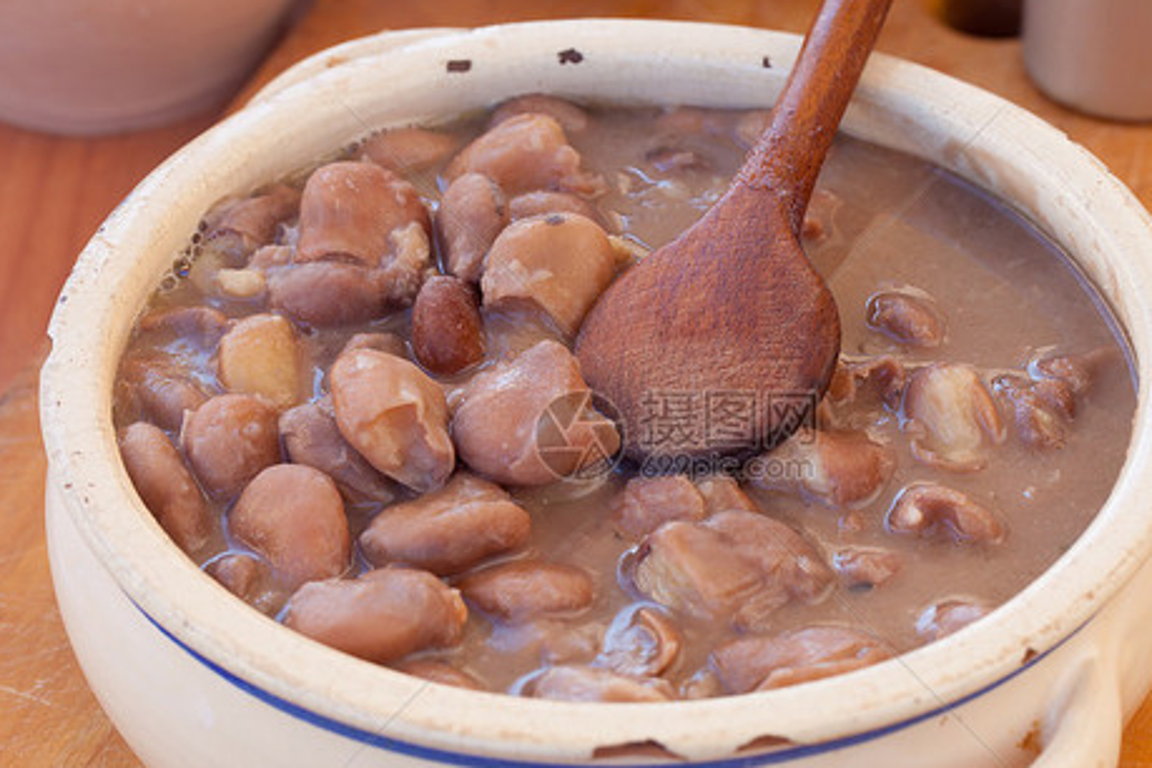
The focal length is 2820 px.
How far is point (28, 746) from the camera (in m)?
0.492
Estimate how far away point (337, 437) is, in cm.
45.8
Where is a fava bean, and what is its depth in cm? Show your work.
Location: (380, 613)
Edge pixels: (284, 613), (468, 613)
Apparent size = 468 - 284 = 184 px
Real size ≈ 2.8 cm
Distance = focal length × real size / apparent size = 2820 × 2.8 / 184 = 42.9 cm
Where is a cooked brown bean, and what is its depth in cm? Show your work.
Location: (729, 568)
Edge pixels: (631, 565), (834, 576)
Apparent size = √((834 - 631)² + (576 - 565)²) = 203 px
Real size ≈ 3.2 cm
Distance = focal length × real size / apparent size = 2820 × 3.2 / 203 = 44.5 cm
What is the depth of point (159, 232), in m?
0.487
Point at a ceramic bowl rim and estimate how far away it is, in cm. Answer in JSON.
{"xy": [633, 724], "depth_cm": 39.5}
